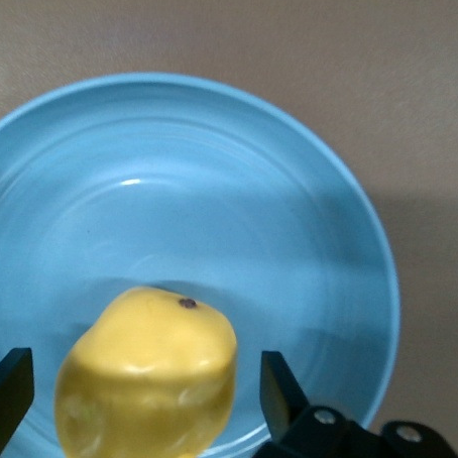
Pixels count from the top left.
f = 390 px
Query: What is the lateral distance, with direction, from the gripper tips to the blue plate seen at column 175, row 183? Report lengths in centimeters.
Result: 1.0 cm to the right.
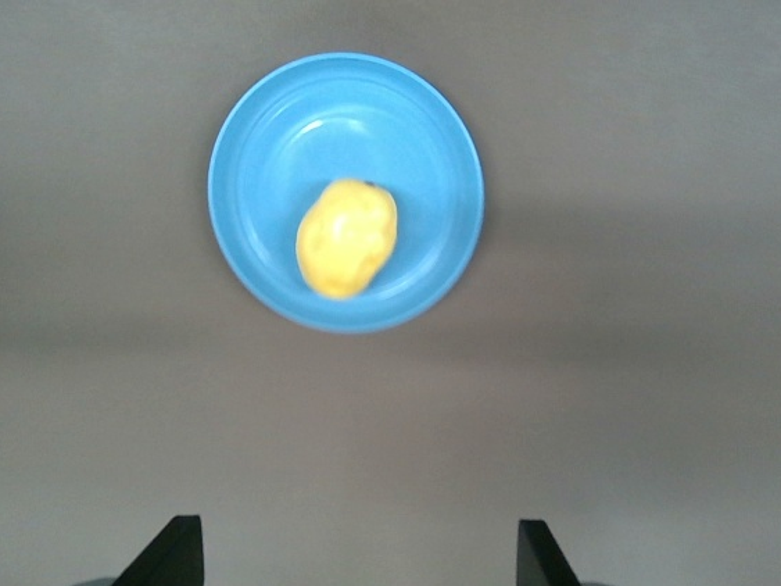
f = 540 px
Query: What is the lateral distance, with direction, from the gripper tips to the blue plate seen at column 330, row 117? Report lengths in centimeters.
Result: 3.7 cm to the left.
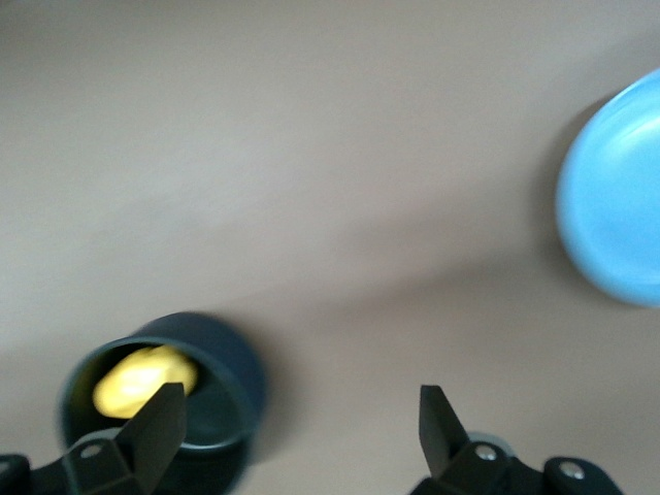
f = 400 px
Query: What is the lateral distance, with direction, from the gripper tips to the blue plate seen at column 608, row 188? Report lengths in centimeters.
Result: 25.7 cm to the right.
